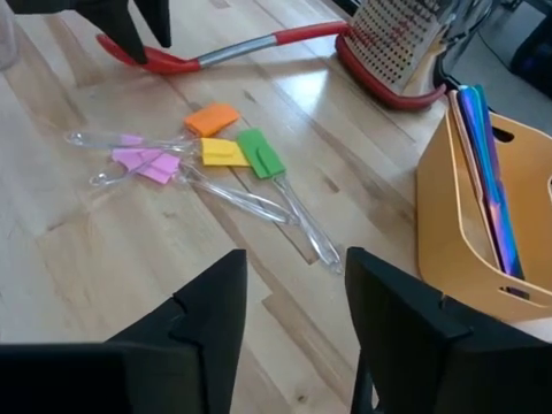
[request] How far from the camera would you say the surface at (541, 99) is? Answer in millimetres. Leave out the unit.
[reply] 2476
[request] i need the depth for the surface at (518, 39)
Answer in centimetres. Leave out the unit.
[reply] 275.4
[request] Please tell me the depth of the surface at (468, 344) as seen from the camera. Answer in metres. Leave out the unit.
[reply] 0.057
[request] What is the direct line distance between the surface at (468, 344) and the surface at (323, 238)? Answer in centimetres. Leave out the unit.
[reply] 29.7
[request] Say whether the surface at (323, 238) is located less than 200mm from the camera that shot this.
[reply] Nope
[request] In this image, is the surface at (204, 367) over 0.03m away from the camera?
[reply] Yep
